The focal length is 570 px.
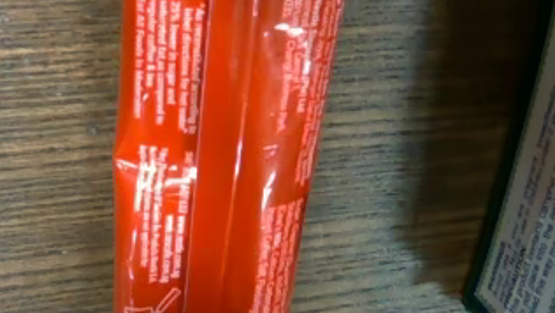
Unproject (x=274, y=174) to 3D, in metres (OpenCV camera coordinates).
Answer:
(-0.001, 0.003, 0.078)

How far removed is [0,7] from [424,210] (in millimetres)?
77

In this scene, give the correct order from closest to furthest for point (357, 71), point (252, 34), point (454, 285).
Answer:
point (252, 34)
point (357, 71)
point (454, 285)

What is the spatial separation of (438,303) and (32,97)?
0.278ft

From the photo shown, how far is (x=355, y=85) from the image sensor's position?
0.092 metres

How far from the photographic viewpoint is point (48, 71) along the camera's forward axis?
0.254 ft

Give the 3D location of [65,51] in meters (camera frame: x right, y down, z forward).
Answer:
(-0.029, -0.014, 0.077)

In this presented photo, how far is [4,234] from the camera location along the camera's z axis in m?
0.084

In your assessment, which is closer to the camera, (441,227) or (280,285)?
(280,285)

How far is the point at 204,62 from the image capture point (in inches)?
2.78

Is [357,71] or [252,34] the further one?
[357,71]

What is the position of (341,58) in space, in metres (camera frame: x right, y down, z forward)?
(0.010, -0.015, 0.089)

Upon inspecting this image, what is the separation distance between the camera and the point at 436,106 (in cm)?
9.8

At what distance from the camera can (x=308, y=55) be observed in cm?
7.3

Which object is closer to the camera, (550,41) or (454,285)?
(550,41)

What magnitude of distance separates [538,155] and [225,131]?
53 millimetres

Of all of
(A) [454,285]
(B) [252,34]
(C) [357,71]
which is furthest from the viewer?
(A) [454,285]

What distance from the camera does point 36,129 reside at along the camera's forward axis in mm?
80

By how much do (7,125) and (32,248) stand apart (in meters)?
0.020

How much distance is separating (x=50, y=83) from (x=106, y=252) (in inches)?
1.13

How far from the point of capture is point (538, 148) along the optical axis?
95 millimetres

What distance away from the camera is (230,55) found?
71mm

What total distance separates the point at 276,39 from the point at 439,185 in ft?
0.158
